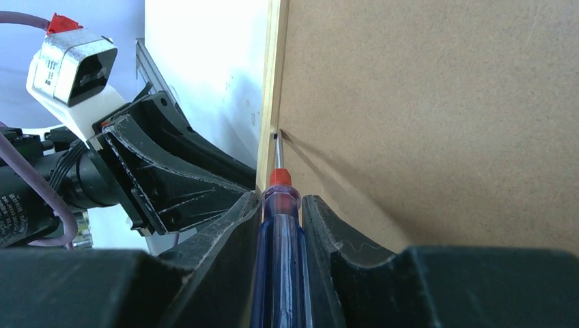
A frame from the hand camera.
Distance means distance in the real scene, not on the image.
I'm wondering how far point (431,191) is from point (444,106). 39 millimeters
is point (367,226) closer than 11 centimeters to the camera no
